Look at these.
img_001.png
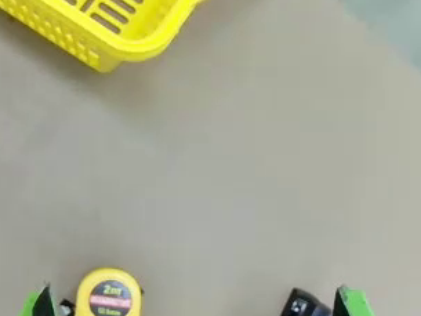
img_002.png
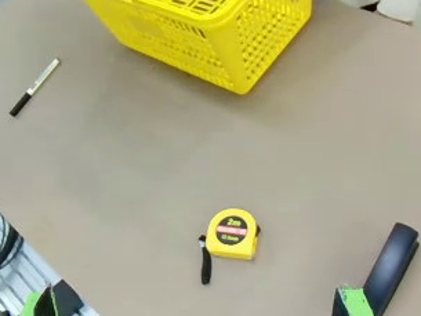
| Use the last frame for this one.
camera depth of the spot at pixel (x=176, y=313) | 57 centimeters |
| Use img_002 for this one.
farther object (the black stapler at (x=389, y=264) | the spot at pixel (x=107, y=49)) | The spot at pixel (x=107, y=49) |
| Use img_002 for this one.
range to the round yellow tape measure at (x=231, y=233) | 59 centimeters |
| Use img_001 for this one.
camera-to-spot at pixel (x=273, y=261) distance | 50 centimeters |
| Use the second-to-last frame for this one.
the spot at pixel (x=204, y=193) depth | 49 centimeters |
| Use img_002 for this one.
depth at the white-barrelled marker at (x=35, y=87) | 86 centimeters |
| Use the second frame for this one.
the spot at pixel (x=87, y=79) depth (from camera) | 84 centimeters |
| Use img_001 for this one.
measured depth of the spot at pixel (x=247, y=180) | 51 centimeters |
